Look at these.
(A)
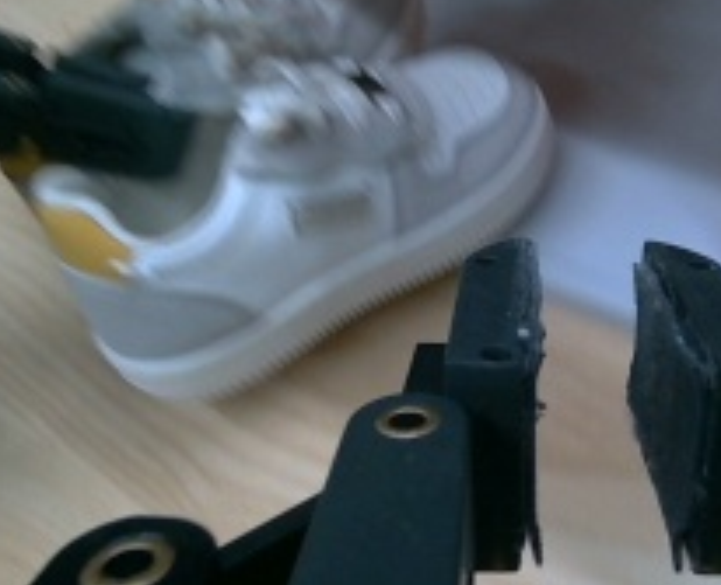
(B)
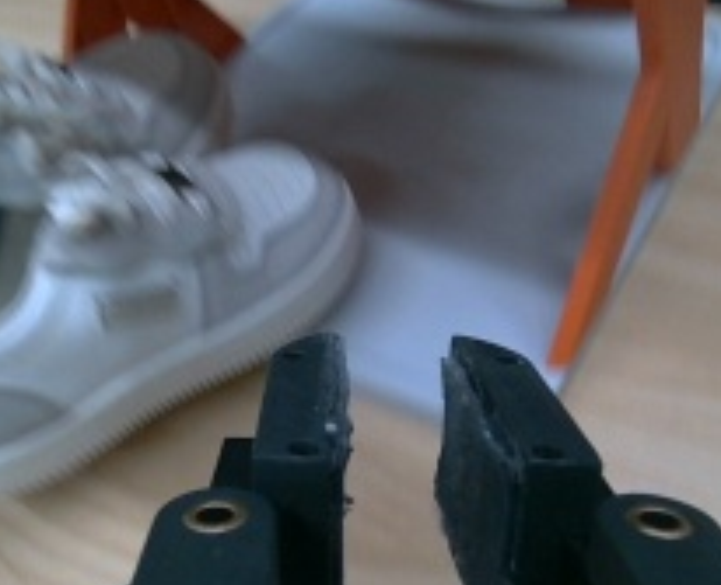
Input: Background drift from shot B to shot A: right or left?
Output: Right
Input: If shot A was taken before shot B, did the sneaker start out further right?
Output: Yes
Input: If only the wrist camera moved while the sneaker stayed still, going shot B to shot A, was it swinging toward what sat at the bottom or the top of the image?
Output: The bottom
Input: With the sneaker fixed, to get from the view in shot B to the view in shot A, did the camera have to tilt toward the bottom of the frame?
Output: Yes
